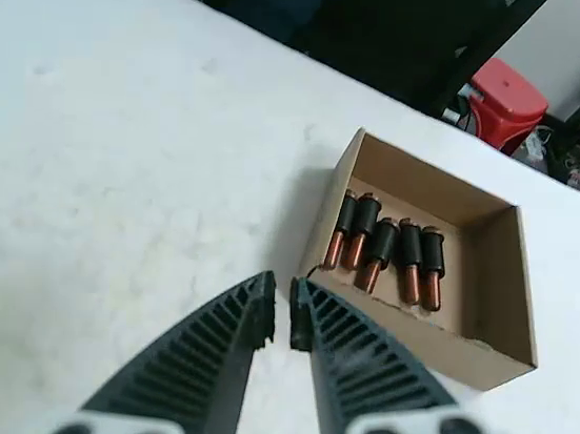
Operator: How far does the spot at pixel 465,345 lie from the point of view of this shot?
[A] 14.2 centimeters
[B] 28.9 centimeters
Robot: B
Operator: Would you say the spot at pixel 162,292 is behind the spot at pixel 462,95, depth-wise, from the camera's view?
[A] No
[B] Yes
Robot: A
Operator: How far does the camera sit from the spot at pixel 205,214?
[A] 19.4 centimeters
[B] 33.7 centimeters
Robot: B
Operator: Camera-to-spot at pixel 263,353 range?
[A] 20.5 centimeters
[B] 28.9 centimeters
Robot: B
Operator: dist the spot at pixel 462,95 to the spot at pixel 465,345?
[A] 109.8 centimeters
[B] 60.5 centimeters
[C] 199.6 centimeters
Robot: B
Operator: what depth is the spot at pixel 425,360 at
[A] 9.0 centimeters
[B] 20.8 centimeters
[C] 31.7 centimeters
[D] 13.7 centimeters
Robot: C
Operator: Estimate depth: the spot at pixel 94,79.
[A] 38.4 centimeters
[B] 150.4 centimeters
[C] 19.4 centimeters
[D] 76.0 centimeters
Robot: A
